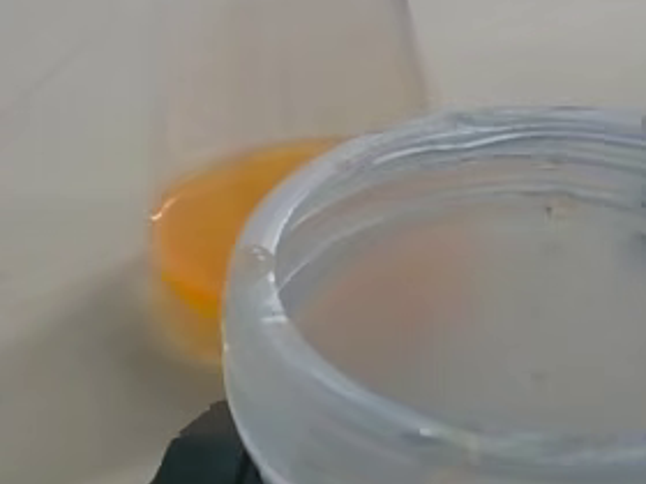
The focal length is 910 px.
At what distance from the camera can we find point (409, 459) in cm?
6.0

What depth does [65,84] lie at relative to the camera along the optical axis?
1.370ft

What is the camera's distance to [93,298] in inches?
10.64

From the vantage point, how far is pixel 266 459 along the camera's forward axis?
0.07m

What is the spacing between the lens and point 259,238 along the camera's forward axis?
0.266 feet

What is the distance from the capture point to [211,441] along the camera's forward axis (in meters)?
0.07

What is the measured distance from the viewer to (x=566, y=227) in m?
0.09

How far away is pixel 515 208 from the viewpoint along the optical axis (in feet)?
0.31

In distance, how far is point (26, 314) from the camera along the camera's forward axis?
0.27 metres
